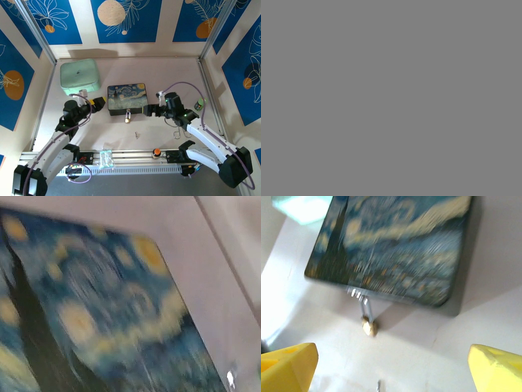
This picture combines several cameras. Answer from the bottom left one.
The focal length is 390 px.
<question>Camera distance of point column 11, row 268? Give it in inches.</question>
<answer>about 9.1in</answer>
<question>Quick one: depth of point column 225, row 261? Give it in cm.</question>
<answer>about 80.9cm</answer>
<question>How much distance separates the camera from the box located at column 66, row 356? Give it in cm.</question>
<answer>about 23.2cm</answer>
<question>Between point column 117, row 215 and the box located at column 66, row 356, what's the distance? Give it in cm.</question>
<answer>about 36.4cm</answer>
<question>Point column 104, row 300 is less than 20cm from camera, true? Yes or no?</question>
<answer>no</answer>
